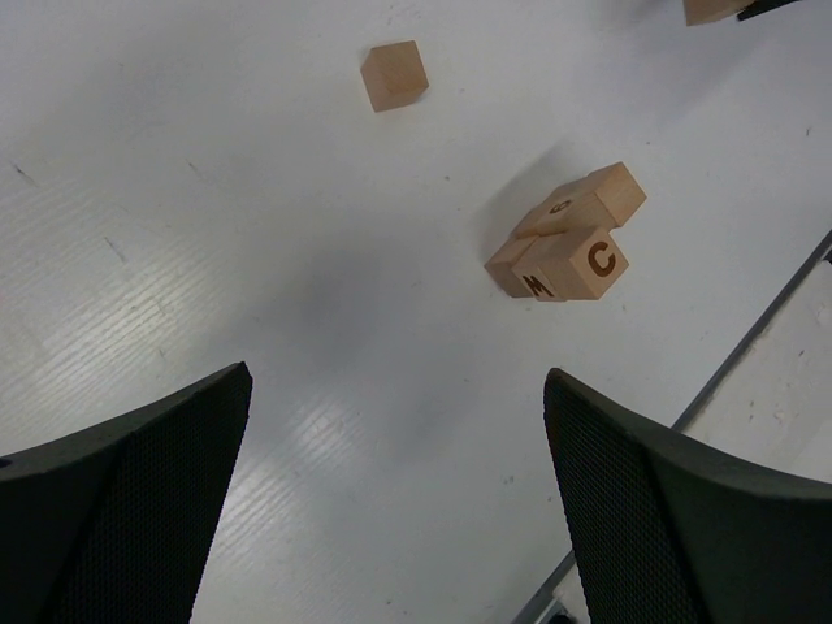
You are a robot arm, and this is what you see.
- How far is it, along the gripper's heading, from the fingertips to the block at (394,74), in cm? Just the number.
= 22.9
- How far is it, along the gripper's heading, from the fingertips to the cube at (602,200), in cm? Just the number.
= 17.1
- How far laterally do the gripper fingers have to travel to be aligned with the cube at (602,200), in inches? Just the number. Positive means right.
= 4.7
